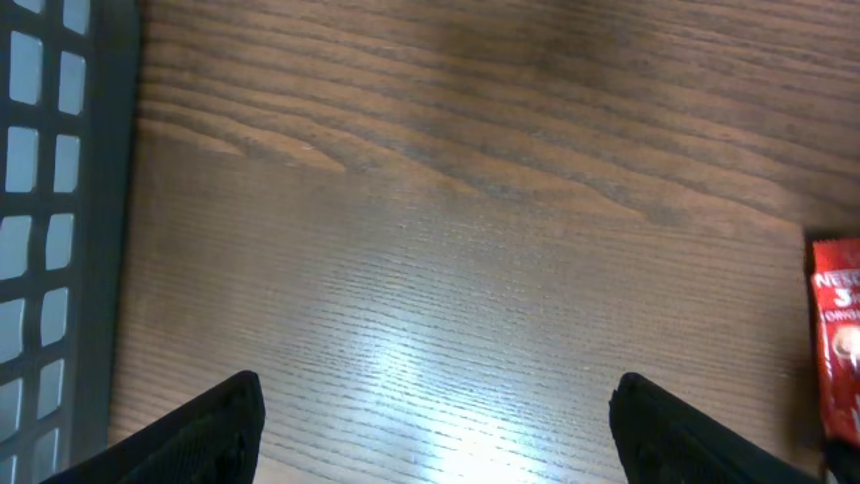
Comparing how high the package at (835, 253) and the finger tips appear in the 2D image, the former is higher.
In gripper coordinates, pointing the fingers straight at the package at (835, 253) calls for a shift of 20 centimetres to the right and 3 centimetres down.
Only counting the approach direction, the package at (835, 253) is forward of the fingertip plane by 12 centimetres.
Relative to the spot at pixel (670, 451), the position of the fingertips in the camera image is higher.
